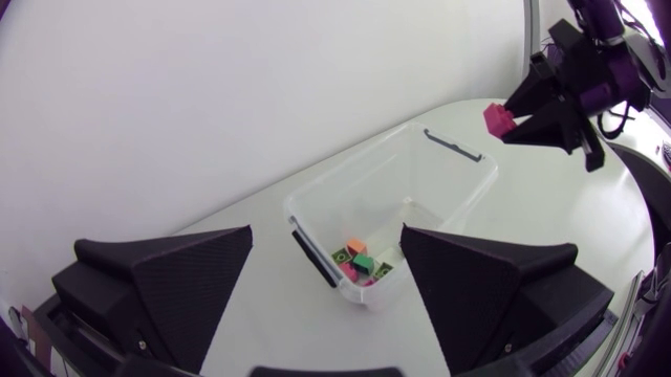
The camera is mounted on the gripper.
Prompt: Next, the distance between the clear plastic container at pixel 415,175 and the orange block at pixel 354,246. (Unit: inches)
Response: 7.4 in.

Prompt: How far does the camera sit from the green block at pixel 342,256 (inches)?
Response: 16.2 in.

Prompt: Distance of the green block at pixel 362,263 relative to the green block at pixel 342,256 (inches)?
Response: 1.8 in.

